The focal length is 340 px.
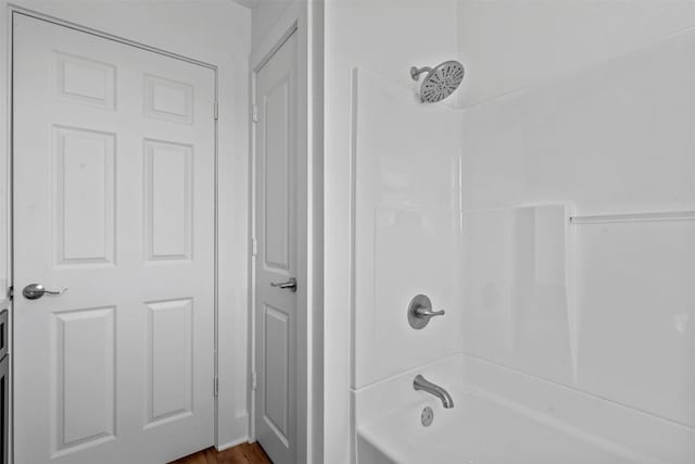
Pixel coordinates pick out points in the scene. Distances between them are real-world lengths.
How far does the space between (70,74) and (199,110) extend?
51 centimetres

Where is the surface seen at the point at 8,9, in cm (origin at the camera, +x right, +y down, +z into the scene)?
(-131, -86, 132)

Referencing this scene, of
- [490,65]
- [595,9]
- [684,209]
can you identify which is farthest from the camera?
[490,65]

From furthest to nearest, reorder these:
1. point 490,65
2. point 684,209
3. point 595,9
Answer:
point 490,65 > point 595,9 > point 684,209

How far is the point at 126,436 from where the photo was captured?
1562mm

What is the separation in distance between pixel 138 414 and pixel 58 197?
1.03 meters

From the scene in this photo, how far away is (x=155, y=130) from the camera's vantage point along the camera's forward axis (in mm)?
1623

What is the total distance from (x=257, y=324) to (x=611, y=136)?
1.72 m

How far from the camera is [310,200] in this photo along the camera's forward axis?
4.15ft

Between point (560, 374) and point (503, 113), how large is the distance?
3.38 ft

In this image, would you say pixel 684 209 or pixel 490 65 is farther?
pixel 490 65

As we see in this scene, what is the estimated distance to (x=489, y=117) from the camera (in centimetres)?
148

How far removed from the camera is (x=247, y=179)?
190 centimetres

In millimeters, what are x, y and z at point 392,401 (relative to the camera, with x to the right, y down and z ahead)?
(174, 654, 1323)

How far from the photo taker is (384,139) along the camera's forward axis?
4.31 ft

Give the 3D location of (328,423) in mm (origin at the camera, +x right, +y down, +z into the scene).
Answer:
(-66, 666, 1195)

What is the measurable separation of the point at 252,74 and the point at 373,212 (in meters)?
1.17

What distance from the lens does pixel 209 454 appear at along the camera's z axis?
5.75 ft

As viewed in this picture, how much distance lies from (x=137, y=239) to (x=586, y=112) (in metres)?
1.89

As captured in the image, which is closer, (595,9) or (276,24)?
(595,9)

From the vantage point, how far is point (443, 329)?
1522 mm

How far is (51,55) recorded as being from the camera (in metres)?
1.40

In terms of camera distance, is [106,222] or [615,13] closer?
[615,13]
